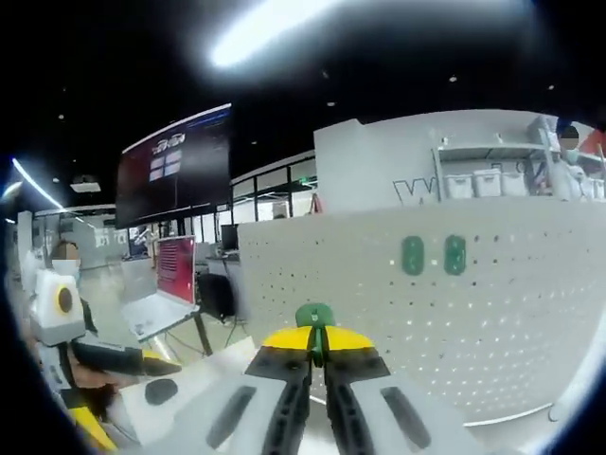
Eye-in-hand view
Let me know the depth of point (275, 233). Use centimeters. Maybe 32.5 centimeters.
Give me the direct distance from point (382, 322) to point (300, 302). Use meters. Straight line: 0.132 meters.
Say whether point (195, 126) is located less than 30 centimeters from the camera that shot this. no
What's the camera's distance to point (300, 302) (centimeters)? 30.6 centimeters.
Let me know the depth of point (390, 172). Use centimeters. The depth is 252.2 centimeters.
